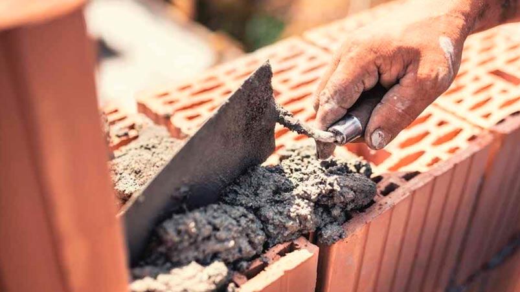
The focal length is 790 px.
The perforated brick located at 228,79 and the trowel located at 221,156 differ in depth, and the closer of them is the trowel.
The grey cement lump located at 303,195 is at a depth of 65.2cm.
